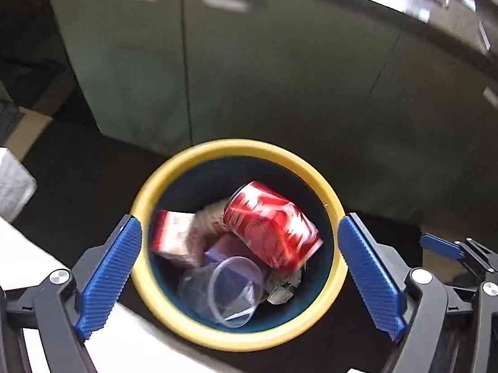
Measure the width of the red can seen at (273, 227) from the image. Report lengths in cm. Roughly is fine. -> My estimate is 7 centimeters.
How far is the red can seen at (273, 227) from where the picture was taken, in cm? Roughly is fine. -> It's about 28 centimeters away.
